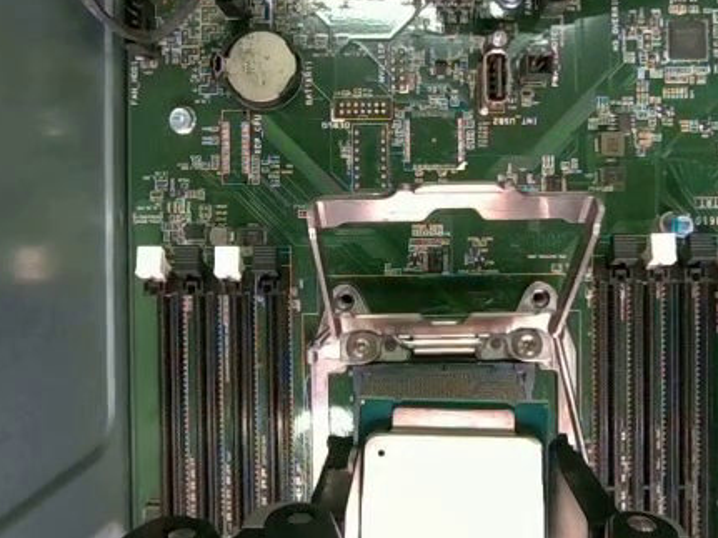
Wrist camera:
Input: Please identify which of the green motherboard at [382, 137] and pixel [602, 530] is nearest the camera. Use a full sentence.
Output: Of the green motherboard at [382, 137] and pixel [602, 530], the one in front from the camera's view is pixel [602, 530].
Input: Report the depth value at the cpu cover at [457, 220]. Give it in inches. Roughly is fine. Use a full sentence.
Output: The cpu cover at [457, 220] lies at roughly 7 in from the camera.
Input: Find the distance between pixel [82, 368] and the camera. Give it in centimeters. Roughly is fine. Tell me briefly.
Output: Measured from the camera, pixel [82, 368] is 17 cm away.
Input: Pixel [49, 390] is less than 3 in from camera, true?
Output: no
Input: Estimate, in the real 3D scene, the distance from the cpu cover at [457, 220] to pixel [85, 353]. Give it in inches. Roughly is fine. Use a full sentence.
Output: The distance separating the cpu cover at [457, 220] and pixel [85, 353] is roughly 4 in.
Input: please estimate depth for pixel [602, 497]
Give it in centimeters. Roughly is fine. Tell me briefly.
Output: The z-distance from the camera to pixel [602, 497] is 12 cm.
